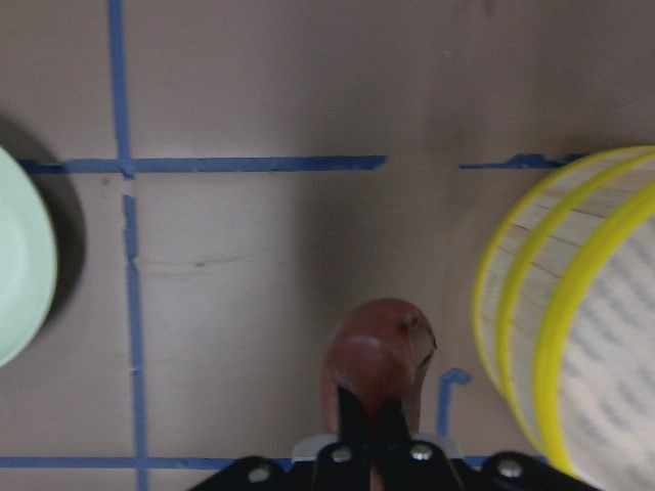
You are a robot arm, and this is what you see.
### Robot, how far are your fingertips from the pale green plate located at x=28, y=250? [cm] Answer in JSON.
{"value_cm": 27.1}

